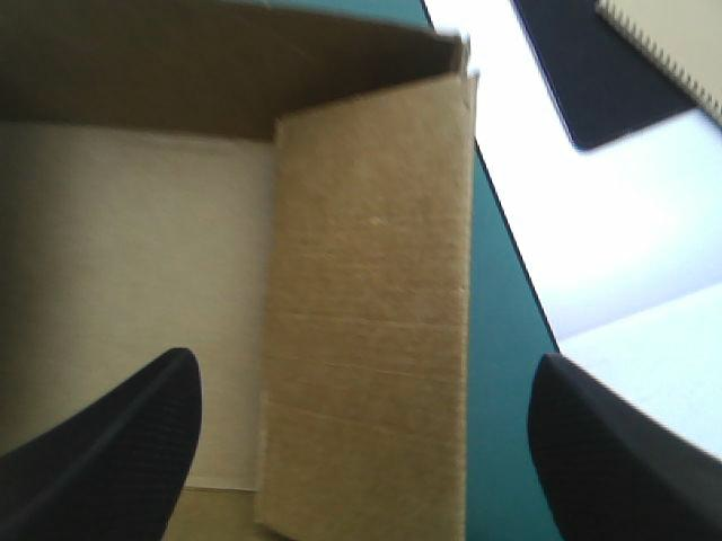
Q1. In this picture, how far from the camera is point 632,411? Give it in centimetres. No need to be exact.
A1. 9 cm

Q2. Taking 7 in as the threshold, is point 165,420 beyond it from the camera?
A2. no

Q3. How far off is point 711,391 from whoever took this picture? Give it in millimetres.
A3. 312 mm

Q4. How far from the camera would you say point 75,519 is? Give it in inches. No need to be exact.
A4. 3 in

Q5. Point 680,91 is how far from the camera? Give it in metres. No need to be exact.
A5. 0.33 m

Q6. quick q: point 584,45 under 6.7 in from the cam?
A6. no

